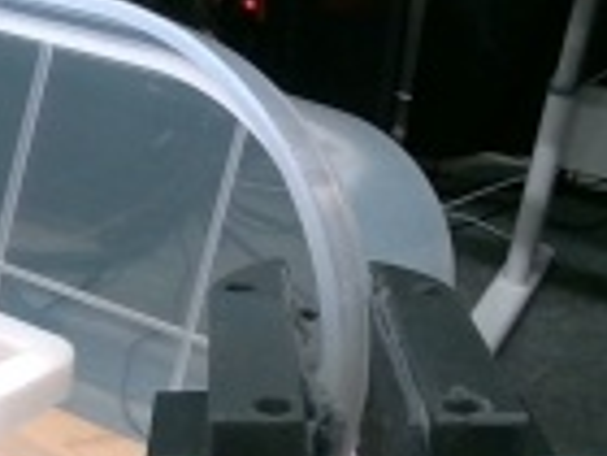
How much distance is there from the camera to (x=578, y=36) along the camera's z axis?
1.412m

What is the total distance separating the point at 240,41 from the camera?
6.237 ft

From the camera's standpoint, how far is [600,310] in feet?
5.389

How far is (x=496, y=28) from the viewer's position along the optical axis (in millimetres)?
1813

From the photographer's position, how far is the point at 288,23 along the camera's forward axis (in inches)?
74.73

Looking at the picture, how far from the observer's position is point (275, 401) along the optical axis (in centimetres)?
8.1

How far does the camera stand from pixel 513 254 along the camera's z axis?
1.642 meters
